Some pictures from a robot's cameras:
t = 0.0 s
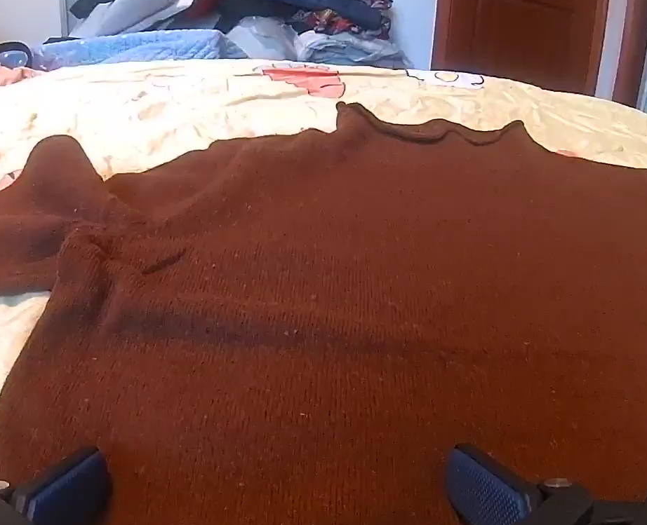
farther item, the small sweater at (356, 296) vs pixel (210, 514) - The small sweater at (356, 296)
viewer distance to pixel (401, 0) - 231.3 cm
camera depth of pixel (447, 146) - 35.3 cm
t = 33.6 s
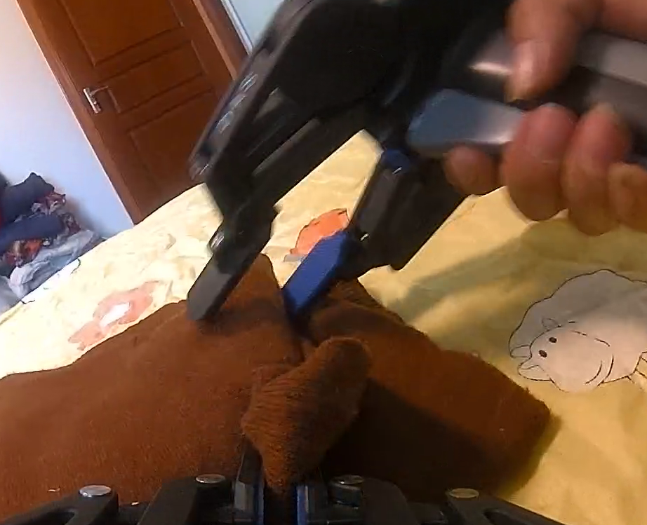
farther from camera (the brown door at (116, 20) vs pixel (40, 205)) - The brown door at (116, 20)
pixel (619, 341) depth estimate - 16.2 cm
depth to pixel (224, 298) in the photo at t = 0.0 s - 19.8 cm
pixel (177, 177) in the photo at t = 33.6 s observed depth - 268.0 cm
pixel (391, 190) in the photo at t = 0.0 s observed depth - 28.6 cm
